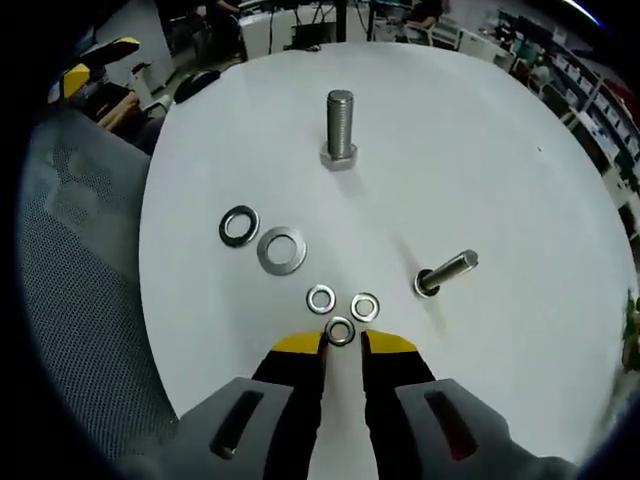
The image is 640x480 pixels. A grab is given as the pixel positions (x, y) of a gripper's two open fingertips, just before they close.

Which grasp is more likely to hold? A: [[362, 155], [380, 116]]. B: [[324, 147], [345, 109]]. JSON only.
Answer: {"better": "B", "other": "slips"}

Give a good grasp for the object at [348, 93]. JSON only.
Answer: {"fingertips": [[319, 149], [355, 109]]}

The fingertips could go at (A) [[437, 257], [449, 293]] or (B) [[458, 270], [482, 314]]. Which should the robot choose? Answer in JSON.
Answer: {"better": "A", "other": "finger_hits_object"}

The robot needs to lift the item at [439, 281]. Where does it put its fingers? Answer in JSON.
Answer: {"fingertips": [[431, 250], [455, 299]]}

